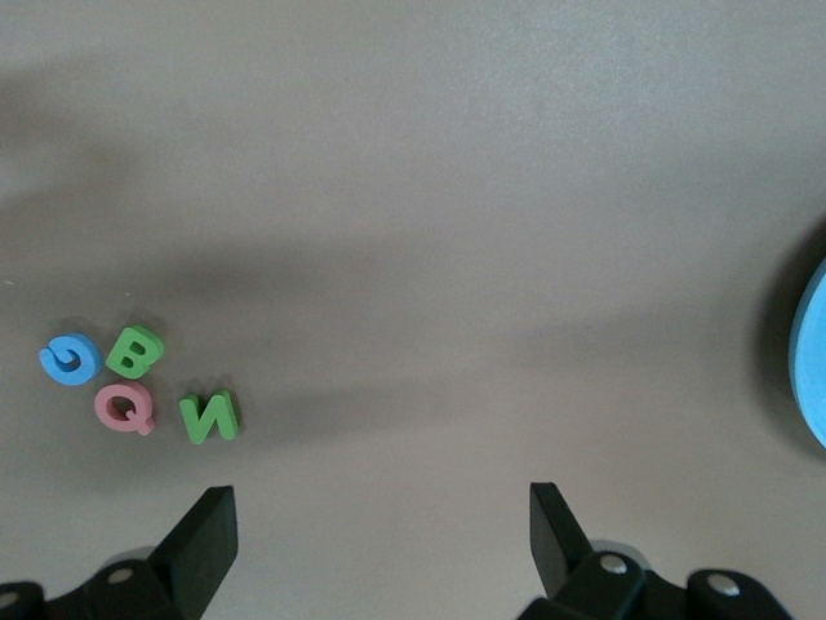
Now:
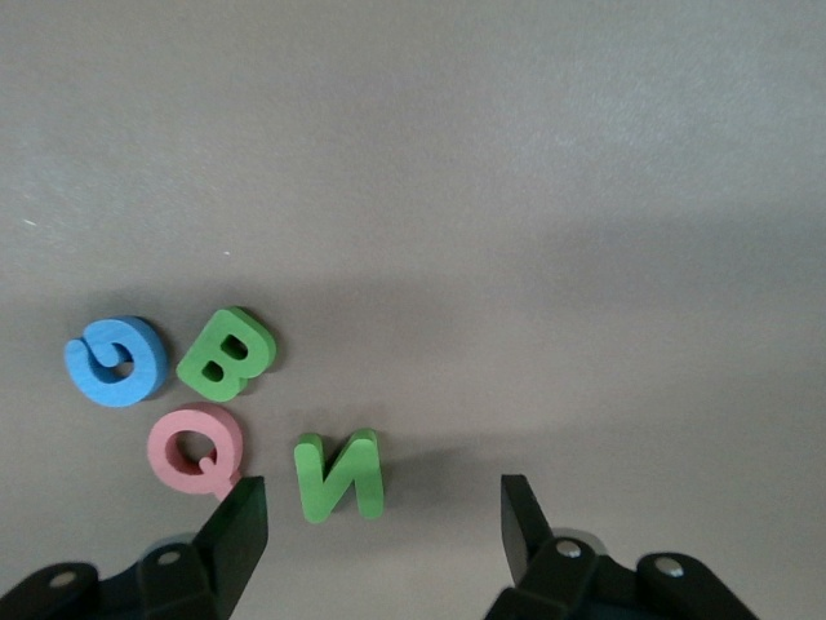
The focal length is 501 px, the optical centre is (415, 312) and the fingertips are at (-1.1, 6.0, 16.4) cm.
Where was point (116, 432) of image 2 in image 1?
[75, 399]
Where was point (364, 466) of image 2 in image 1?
[220, 410]
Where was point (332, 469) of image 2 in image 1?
[203, 413]
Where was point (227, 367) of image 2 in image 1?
[135, 359]
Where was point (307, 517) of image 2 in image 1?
[192, 441]
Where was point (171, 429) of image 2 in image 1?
[107, 396]
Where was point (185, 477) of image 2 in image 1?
[118, 422]
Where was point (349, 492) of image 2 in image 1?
[214, 426]
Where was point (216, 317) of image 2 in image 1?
[124, 332]
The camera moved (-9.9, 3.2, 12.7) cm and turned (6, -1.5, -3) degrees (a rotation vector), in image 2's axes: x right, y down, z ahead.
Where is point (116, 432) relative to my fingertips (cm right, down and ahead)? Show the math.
In image 1: (75, 399)
Lens distortion: small, but the point shifts too little to triangulate reliably
Depth by eye ≈ 18.7 cm
Right of the camera = (x − centre x) × depth ÷ focal length = (116 − 415) × 18.7 ÷ 501 = -11.2 cm
Down from the camera = (y − centre y) × depth ÷ focal length = (432 − 312) × 18.7 ÷ 501 = 4.5 cm
From the fingertips = (right, down, depth) − fingertips = (-11.2, 4.5, 18.7) − (-1.1, 6.0, 16.4) = (-10.1, -1.5, 2.3) cm
Is that point where the fingertips would close? no
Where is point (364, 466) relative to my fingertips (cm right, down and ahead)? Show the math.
In image 1: (220, 410)
Lens distortion: small
With the camera's turn undone = (220, 410) rotated by (-6, 1.5, 3) degrees = (224, 454)
Disparity in x = 224 − 364 = -140 px
Pixels from centre = 224 − 415 = -191 px
Depth = (focal length × move right − pixels from centre × move ahead) ÷ disparity = (501 × (-9.9) − (-191) × 12.7) ÷ (-140) = (-4959.9 − (-2425.7)) ÷ (-140) = -2534.2 ÷ (-140) = 18.1 cm
Right of the camera = (x − centre x) × depth ÷ focal length = (364 − 415) × 18.1 ÷ 501 = -1.8 cm
Down from the camera = (y − centre y) × depth ÷ focal length = (466 − 312) × 18.1 ÷ 501 = 5.6 cm
From the fingertips = (right, down, depth) − fingertips = (-1.8, 5.6, 18.1) − (-1.1, 6.0, 16.4) = (-0.7, -0.4, 1.7) cm
Is that point where the fingertips would close? no
